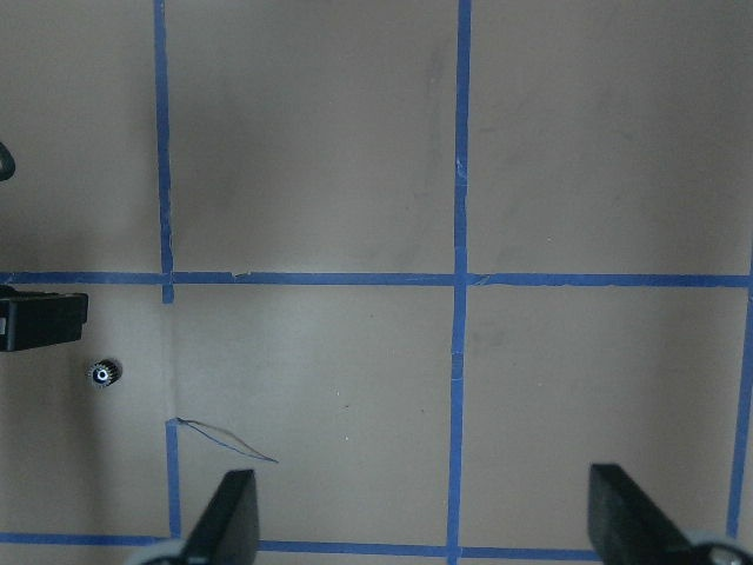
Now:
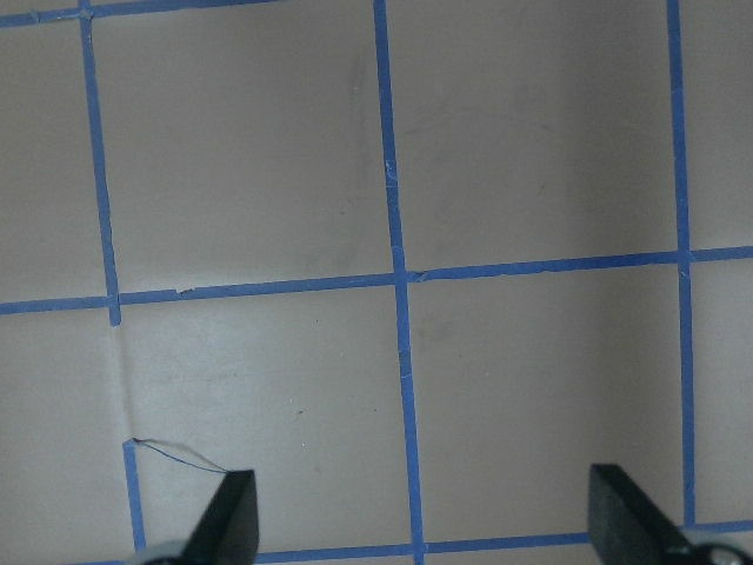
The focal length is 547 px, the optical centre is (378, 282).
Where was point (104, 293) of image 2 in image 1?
[158, 270]
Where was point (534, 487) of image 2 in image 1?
[576, 502]
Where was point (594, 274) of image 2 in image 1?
[661, 292]
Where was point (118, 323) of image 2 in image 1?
[170, 301]
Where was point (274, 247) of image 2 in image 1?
[334, 238]
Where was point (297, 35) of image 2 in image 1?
[376, 20]
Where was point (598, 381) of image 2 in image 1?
[653, 402]
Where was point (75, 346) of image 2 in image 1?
[126, 321]
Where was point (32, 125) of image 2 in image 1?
[97, 93]
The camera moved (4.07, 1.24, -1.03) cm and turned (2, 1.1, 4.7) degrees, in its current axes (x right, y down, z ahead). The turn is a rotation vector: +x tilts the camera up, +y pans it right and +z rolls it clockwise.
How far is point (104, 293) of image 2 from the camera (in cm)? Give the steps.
In image 1: (158, 270)
Lens distortion: small
Corrected for the turn = (158, 270) rotated by (-2, -1.1, -4.7) degrees = (146, 308)
Disparity in x = 146 − 104 = 42 px
Pixels from centre = 146 − 378 = -232 px
Depth = (focal length × move right − pixels from centre × move ahead) ÷ disparity = (547 × 4.07 − (-232) × (-1.03)) ÷ 42 = (2226.29 − 238.96) ÷ 42 = 1987.33 ÷ 42 = 47.3 cm
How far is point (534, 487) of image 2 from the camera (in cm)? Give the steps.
In image 1: (576, 502)
Lens distortion: small
Corrected for the turn = (576, 502) rotated by (-2, -1.1, -4.7) degrees = (585, 506)
Disparity in x = 585 − 534 = 51 px
Pixels from centre = 585 − 378 = 207 px
Depth = (focal length × move right − pixels from centre × move ahead) ÷ disparity = (547 × 4.07 − 207 × (-1.03)) ÷ 51 = (2226.29 − (-213.21)) ÷ 51 = 2439.5 ÷ 51 = 47.8 cm
